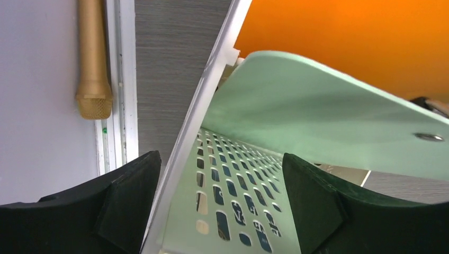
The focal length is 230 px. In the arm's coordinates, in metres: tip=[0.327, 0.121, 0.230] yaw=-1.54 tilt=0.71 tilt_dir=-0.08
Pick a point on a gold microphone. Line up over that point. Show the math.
Gold microphone: pixel (93, 63)
Where the gripper would land: (209, 116)
Error right in the picture ≈ -0.164 m
Error up in the picture ≈ 0.079 m
Picture right, in the arm's axes = (cos(yaw), sin(yaw)) = (cos(-1.54), sin(-1.54)) = (0.031, -1.000)
Picture up, in the arm's axes = (-sin(yaw), cos(yaw)) = (1.000, 0.031)
Move = error right × picture right + error up × picture up = -0.164 × (0.031, -1.000) + 0.079 × (1.000, 0.031) = (0.074, 0.166) m
New position = tip + move = (0.327, 0.121) + (0.074, 0.166) = (0.401, 0.287) m
Length of the move = √(0.074² + 0.166²) = 0.182 m
Lined up before the move (within 0.02 m)? 0.182 ≥ 0.02, so no
